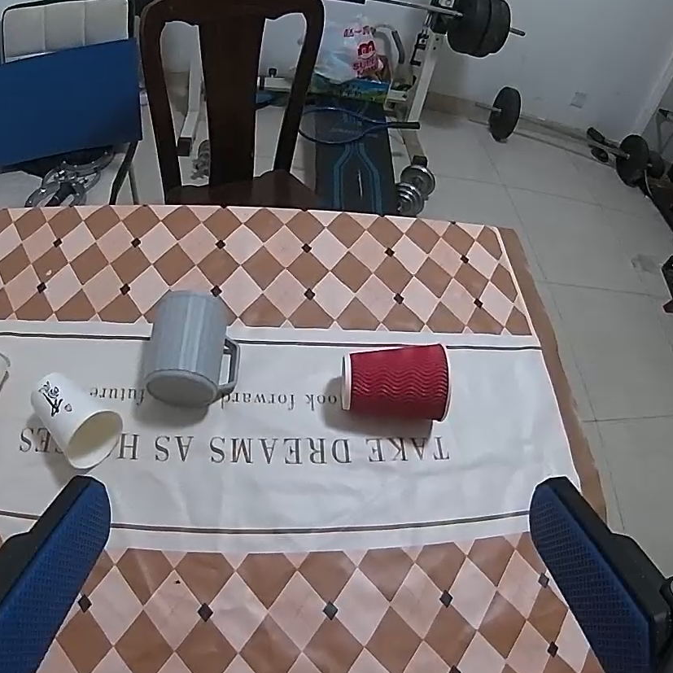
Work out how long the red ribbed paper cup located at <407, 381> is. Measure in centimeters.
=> 11.0 cm.
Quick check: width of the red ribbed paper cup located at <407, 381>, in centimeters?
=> 7.4 cm.
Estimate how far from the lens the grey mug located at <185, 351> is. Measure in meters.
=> 0.487 m.
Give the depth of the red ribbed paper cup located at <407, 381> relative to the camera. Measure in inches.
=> 20.2 in.
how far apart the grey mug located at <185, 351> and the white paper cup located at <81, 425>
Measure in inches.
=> 5.0 in.
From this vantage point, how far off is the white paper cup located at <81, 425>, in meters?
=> 0.431 m.
